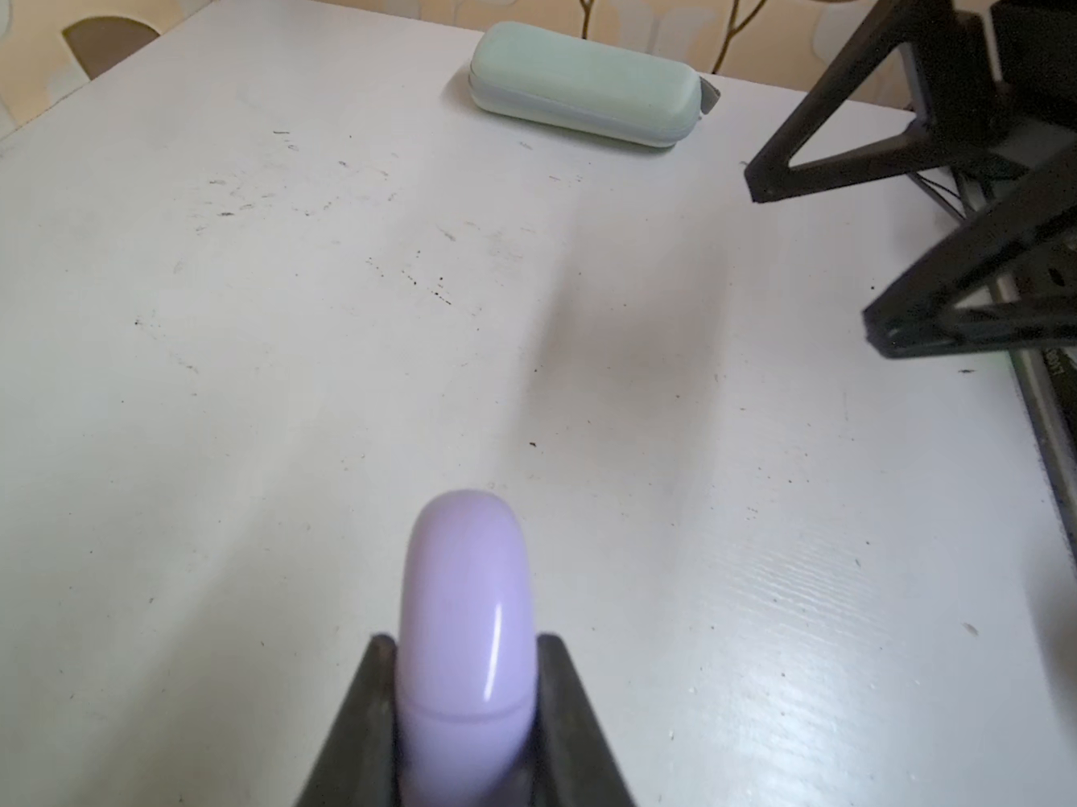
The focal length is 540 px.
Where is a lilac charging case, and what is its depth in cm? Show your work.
Pixel: (465, 684)
Edges: (397, 660), (536, 660)
Size in the image = 536 - 397 = 139 px
True size ≈ 1.9 cm
Distance = focal length × true size / size in the image = 540 × 1.9 / 139 = 7.4 cm
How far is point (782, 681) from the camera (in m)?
0.210
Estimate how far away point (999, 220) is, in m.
0.113
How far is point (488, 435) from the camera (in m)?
0.272
